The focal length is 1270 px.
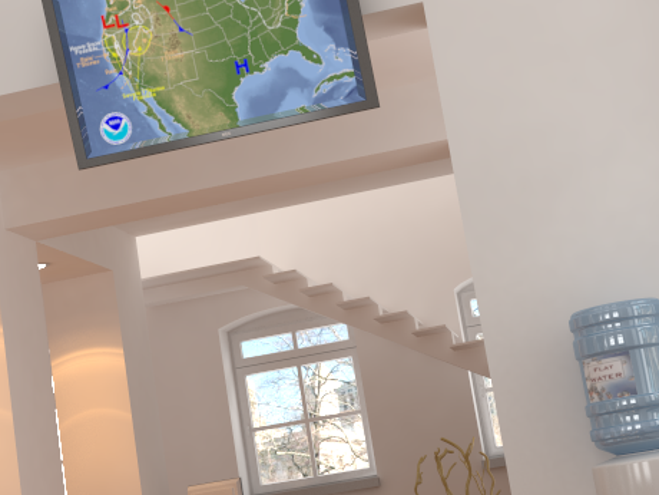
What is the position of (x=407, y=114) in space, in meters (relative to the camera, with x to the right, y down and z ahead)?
(0.50, -0.85, 8.08)

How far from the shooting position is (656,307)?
15.9 ft

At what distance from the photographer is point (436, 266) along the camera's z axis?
11.9m

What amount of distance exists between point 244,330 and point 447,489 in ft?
23.9

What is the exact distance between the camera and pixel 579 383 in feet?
17.1

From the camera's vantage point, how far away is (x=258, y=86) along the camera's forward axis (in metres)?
5.58

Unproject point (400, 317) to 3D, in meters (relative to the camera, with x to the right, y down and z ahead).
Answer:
(0.62, 0.61, 11.02)

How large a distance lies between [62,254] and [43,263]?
0.87 ft

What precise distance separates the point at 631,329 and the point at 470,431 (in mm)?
6941

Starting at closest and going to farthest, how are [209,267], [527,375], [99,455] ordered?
[527,375]
[99,455]
[209,267]

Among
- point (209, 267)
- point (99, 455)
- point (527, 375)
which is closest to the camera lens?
point (527, 375)

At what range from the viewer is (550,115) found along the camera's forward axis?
5.42m

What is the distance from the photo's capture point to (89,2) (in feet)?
18.5

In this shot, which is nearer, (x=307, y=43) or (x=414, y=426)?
(x=307, y=43)

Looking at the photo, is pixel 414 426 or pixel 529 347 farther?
pixel 414 426

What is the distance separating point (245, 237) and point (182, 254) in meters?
0.65

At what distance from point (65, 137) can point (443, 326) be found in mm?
3955

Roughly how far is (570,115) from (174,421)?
7538mm

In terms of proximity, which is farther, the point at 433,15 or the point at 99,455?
the point at 99,455

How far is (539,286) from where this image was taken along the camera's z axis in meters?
5.32

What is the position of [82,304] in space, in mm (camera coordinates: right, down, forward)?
(-2035, 472, 10466)

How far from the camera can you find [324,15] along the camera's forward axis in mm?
5507

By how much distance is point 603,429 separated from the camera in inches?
189
